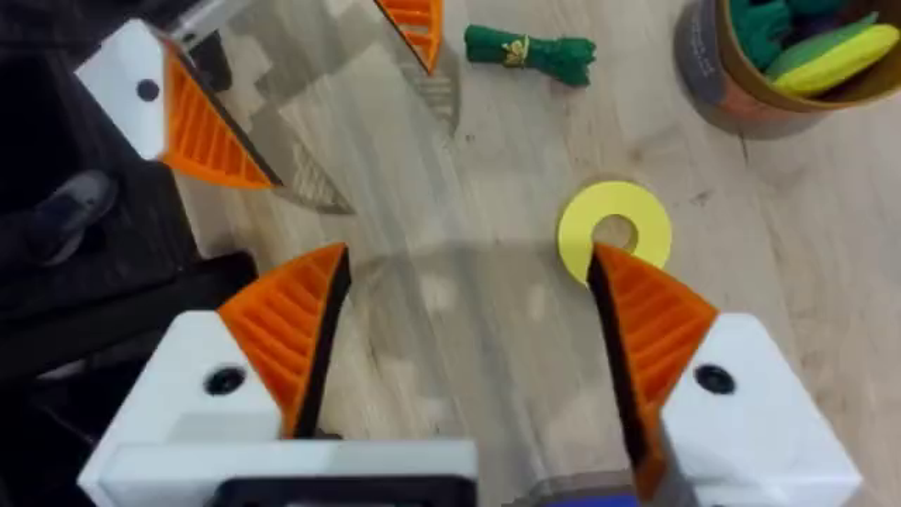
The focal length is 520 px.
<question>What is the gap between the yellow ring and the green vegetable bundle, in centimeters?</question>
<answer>Approx. 7.5 cm</answer>
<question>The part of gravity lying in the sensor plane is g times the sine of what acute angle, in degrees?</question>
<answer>Approx. 4 degrees</answer>
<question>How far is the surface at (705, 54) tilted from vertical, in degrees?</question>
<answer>Approx. 7 degrees</answer>
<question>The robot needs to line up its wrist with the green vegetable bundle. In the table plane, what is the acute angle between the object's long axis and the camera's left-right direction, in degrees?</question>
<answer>Approx. 4 degrees</answer>
